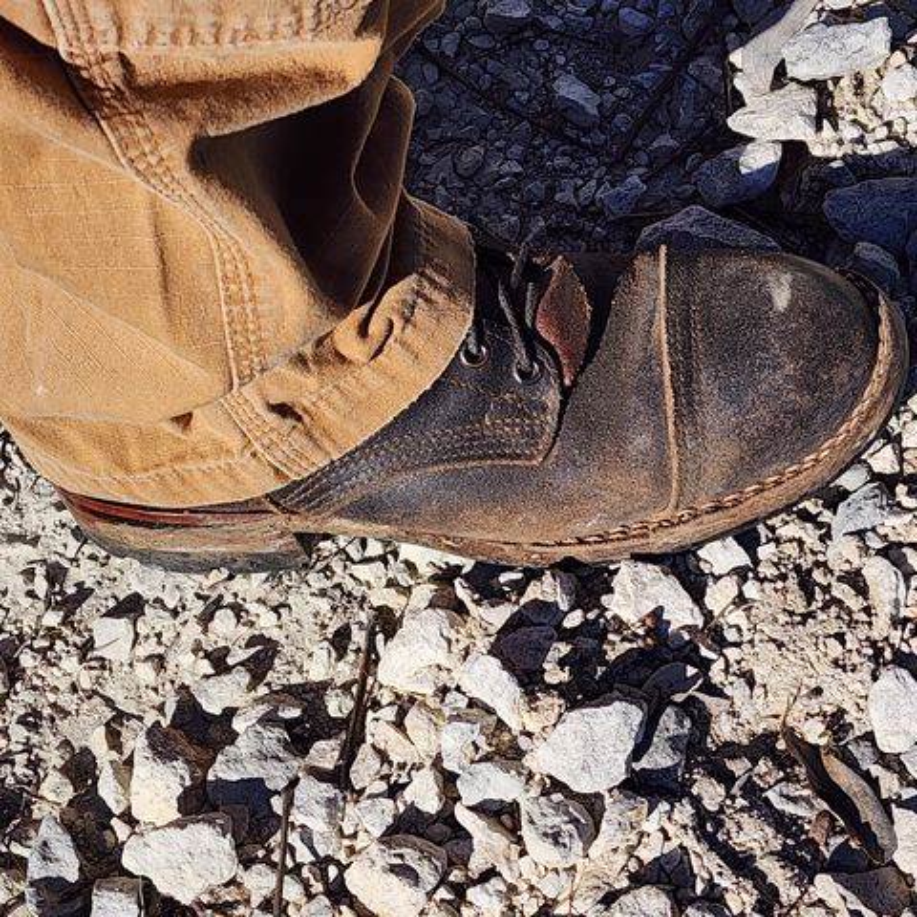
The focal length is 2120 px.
**Do you know how wide the boot toe cap at x=774, y=369 is in centimetres? Round it. Tell me briefly.**
About 10 centimetres, judging by the image.

**Would you mind estimating how wide the worn leather boot at x=587, y=419 is in centimetres? Round it. Tell me briefly.**
About 11 centimetres, judging by the image.

**Tell me the width of the white limestone rock at x=593, y=744 in the real world. Report lengths in centimetres. Round it. Answer in a sentence.**
It's about 3 centimetres across.

